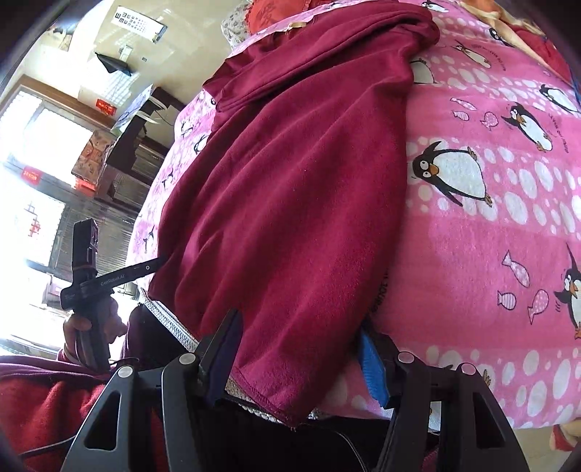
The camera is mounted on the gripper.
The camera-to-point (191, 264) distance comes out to 9.1 inches.
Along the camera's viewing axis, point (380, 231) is 4.7 inches out.
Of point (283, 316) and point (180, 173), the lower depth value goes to point (283, 316).
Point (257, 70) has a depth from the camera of 10.2 inches.
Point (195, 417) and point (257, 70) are 15.9 inches apart.
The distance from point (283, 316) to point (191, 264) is 5.7 inches.
